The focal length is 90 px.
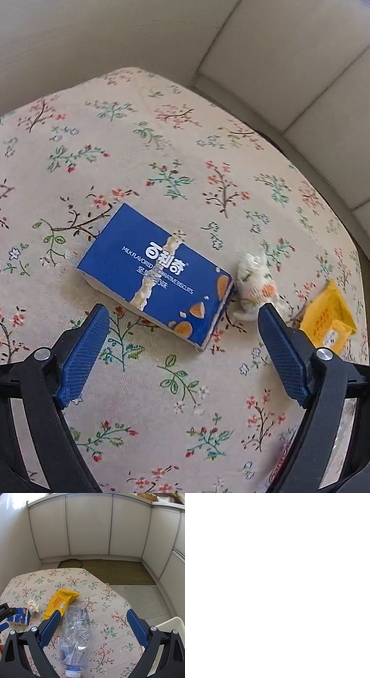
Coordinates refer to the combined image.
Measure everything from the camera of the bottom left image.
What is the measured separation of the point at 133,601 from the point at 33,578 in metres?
0.630

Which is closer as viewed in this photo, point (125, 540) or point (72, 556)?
point (125, 540)

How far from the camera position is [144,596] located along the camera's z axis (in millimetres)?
600

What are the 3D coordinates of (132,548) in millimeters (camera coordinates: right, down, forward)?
(422, -393, 814)

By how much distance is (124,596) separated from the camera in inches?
23.97

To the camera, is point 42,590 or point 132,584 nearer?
point 42,590

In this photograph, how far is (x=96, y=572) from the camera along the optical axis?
0.796 m

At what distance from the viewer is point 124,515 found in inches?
22.23

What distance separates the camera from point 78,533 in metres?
0.713

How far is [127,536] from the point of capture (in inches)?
28.24

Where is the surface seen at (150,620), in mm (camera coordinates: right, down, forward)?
(387, 235, 458)

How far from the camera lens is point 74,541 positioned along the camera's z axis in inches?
30.20

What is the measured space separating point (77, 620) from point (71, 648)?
2.70 inches

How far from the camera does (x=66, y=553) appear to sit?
86.4 centimetres

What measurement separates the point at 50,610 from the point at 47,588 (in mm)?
104

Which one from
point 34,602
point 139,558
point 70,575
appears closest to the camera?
point 34,602

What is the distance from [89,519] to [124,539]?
38.6 centimetres
